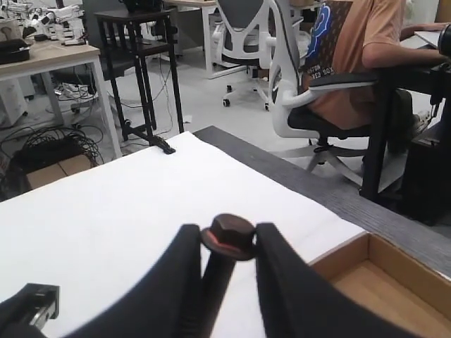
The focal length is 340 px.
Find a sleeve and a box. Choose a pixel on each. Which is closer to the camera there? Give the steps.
Sleeve: at (384, 26), depth ≈ 113.1 cm
Box: at (72, 165), depth ≈ 185.4 cm
Comparison: 113.1 < 185.4
Closer: sleeve
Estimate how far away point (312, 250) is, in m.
0.462
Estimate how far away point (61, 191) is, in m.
0.612
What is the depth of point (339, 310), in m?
0.067
